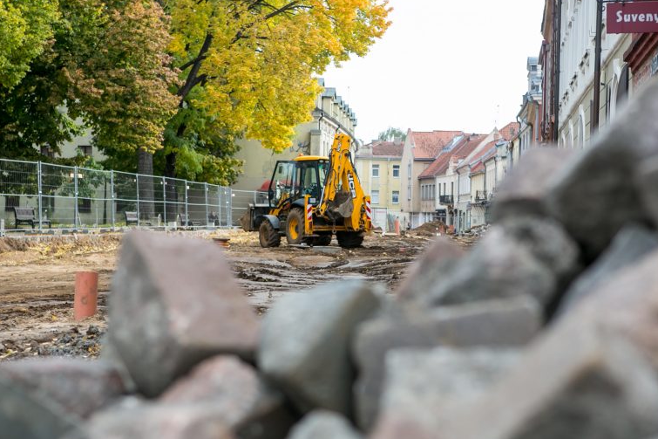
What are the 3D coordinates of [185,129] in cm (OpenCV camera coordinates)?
(-643, -402, 3870)

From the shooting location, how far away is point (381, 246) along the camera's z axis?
93.9ft

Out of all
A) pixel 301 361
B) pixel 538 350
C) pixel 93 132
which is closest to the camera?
pixel 538 350

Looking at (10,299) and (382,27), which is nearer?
(10,299)

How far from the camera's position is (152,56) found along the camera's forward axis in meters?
28.2

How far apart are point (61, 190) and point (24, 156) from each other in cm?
499

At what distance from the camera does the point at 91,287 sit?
9.57 m

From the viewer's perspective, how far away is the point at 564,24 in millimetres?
33193

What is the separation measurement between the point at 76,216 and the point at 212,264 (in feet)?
80.9

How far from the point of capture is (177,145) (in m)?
38.0

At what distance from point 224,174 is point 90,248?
18433 millimetres

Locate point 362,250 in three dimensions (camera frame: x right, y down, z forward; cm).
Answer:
(99, 94, 2580)

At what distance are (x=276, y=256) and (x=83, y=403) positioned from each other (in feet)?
66.2

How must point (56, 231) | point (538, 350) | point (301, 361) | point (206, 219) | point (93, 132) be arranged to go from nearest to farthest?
point (538, 350) → point (301, 361) → point (56, 231) → point (93, 132) → point (206, 219)

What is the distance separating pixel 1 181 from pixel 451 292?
21.9 m

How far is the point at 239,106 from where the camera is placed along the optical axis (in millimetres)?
32621

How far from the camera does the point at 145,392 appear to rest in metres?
2.48

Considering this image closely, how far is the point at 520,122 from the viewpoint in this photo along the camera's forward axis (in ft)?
188

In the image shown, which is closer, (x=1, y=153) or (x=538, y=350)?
(x=538, y=350)

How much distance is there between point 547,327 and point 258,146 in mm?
63870

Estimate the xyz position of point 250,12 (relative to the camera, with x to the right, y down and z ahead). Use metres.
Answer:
(-3.06, -8.07, 33.67)

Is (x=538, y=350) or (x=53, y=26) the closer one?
(x=538, y=350)

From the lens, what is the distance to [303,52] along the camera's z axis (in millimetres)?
32340
